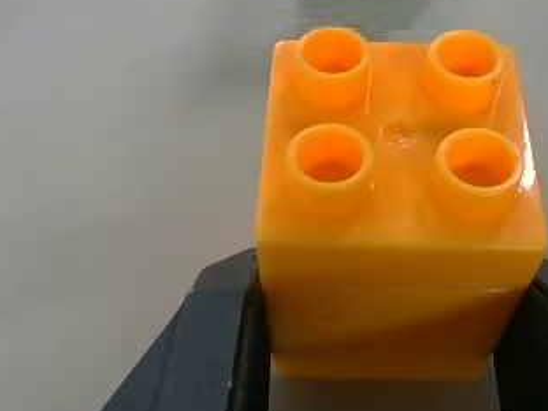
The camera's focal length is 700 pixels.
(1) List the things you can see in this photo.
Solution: toy building block, dark gripper fingers, grey surface
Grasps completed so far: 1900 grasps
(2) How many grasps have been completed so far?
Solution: 1900 grasps
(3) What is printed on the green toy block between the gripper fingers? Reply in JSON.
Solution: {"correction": "The toy block is orange, not green", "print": "none visible"}
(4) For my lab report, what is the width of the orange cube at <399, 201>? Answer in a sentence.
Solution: The real width of the orange cube at <399, 201> is roughly 3.2 cm.
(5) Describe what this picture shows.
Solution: An orange plastic toy block with four hollow round studs on top sits between two dark gripper fingers above a plain grey surface.
